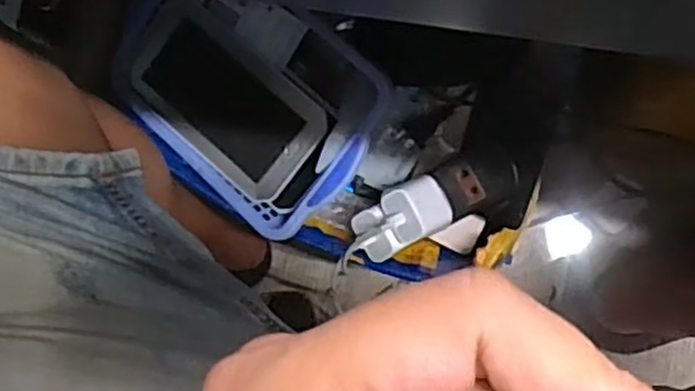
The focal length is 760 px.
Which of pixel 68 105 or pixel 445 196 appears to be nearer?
pixel 68 105

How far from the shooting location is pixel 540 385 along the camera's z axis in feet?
0.434

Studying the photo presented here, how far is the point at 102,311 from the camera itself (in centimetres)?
35.7

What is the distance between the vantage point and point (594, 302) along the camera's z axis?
839 millimetres

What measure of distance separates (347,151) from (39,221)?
0.268 m

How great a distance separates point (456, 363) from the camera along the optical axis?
0.132 meters

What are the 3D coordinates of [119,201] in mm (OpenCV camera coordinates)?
(-120, 4, 393)

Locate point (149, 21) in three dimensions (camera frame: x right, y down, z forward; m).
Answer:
(-0.166, -0.145, 0.634)

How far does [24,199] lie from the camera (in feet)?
1.159

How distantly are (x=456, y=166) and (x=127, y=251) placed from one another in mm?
305

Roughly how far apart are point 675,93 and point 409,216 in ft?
0.691

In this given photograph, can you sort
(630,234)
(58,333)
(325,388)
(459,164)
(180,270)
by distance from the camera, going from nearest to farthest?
(325,388), (58,333), (180,270), (459,164), (630,234)

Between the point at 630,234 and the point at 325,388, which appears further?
the point at 630,234

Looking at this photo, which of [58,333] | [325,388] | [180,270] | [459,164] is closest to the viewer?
[325,388]

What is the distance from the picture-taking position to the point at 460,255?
0.664 meters

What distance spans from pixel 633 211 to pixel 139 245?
60.9 centimetres

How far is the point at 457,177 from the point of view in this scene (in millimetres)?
601

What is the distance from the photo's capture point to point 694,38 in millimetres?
519

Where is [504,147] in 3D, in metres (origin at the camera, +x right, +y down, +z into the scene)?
(0.119, -0.036, 0.580)

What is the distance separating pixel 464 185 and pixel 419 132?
2.61 inches

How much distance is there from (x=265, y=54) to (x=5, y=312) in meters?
0.330

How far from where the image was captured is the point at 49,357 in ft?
1.123
